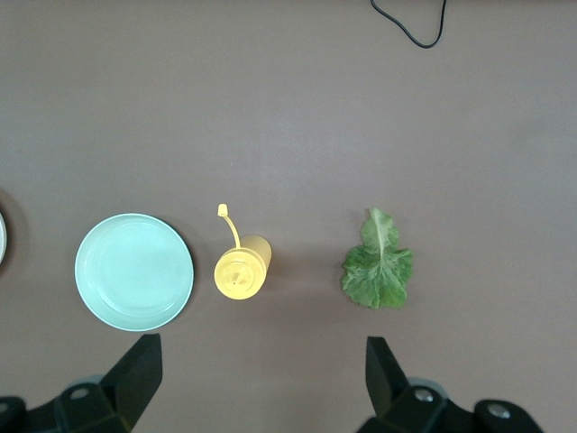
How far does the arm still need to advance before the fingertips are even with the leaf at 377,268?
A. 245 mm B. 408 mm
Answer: B
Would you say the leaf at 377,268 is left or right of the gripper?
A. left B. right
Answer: B
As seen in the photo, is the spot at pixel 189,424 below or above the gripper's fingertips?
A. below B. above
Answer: A
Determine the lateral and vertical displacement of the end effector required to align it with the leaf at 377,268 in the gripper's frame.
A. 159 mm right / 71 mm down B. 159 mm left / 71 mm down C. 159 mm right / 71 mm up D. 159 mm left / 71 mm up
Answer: A
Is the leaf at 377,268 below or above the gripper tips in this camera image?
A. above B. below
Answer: A
